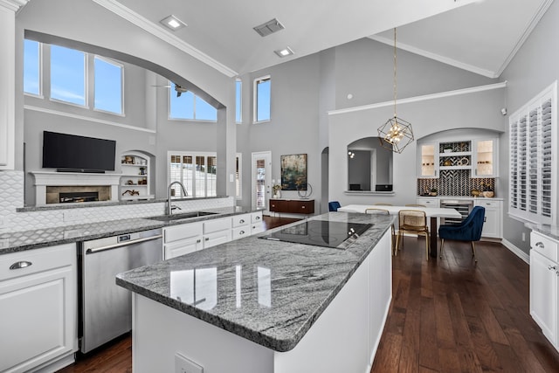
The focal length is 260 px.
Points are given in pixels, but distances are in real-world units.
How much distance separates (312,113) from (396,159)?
10.5 ft

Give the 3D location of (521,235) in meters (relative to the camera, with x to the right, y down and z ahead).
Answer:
(3.77, 0.76, 4.00)

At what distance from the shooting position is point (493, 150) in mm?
5250

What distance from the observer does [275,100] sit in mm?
8766

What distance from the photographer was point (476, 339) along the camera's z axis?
196cm

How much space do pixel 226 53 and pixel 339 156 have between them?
3.90m

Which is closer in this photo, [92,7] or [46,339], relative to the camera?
[46,339]

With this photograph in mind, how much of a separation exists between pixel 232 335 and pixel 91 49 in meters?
3.00

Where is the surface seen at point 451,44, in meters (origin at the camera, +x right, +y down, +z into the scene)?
(3.24, -2.69, 4.86)

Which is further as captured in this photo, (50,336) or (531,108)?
(531,108)

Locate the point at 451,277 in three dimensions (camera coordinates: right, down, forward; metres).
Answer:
(2.15, 1.14, 3.21)

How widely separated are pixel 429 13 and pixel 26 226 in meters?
4.16

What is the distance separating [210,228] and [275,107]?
685 centimetres

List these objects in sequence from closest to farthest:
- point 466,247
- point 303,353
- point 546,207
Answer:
point 303,353
point 546,207
point 466,247

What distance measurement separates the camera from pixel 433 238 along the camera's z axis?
4066 mm

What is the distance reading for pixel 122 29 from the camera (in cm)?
259

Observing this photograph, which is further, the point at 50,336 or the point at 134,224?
the point at 134,224

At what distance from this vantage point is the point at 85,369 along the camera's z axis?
5.32 ft

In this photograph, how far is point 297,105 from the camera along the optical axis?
832 cm

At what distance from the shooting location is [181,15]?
2.71 m

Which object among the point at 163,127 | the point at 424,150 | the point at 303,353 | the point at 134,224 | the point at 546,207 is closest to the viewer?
the point at 303,353

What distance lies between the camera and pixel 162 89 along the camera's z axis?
26.6 ft

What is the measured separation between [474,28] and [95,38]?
5.25m
